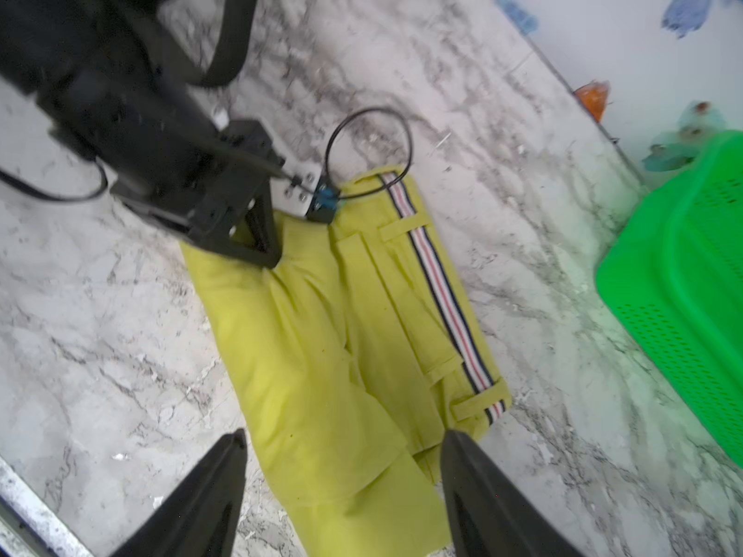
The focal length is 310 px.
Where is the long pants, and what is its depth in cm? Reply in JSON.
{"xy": [322, 337], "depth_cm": 24.1}
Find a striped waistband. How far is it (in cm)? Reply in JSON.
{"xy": [443, 289], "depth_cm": 30.9}
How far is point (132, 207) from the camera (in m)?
0.192
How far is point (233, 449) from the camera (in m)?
0.085
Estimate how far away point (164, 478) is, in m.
0.241
